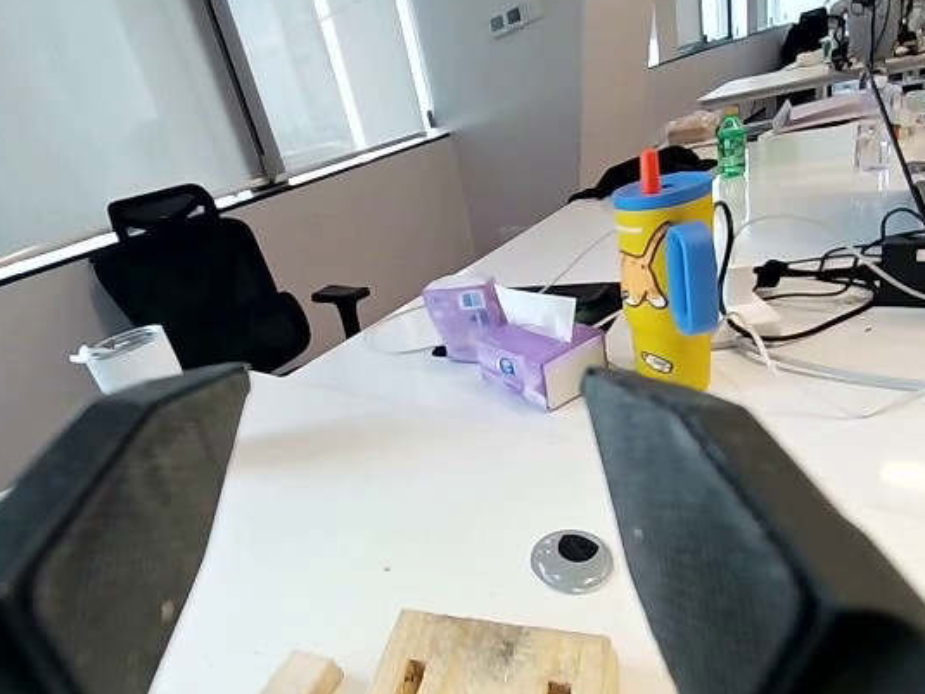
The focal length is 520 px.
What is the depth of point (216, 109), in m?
1.86
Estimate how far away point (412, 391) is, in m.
0.68
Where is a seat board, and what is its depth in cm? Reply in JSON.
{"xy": [488, 689], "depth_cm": 23.2}
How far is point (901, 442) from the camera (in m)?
0.40
